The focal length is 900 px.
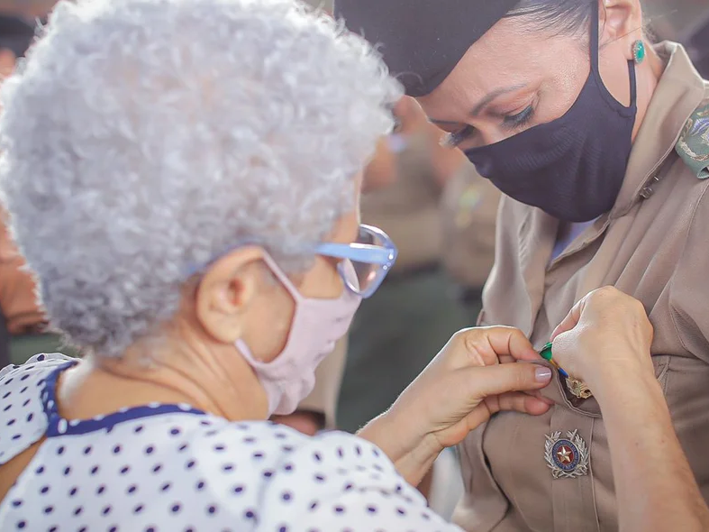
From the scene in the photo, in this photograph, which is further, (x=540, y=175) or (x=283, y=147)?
(x=540, y=175)

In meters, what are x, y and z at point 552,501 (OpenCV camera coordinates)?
(0.34, 0.41, 1.55)

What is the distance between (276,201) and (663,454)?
0.63 metres

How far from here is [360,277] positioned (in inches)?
52.6

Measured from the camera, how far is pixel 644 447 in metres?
1.22

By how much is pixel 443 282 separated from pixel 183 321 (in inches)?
173

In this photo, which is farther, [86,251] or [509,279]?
[509,279]

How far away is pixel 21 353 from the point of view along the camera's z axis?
11.4 ft

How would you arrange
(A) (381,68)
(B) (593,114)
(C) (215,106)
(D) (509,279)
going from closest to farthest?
(C) (215,106) → (A) (381,68) → (B) (593,114) → (D) (509,279)

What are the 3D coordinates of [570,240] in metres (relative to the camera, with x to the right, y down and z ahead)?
(0.44, -0.05, 1.80)

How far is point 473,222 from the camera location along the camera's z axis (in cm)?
470

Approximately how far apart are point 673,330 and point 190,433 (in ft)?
2.51

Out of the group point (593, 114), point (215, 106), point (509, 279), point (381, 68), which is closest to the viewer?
point (215, 106)

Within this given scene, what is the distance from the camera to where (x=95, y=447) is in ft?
3.66

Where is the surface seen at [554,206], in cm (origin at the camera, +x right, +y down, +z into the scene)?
(38, -11, 171)

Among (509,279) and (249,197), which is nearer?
(249,197)

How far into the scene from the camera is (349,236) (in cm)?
127

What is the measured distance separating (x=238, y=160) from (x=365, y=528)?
0.46 meters

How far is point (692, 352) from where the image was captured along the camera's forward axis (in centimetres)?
138

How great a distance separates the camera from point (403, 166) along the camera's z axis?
596 centimetres

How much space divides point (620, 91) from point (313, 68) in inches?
27.1

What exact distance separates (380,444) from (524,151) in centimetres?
59

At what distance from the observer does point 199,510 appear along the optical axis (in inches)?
40.4
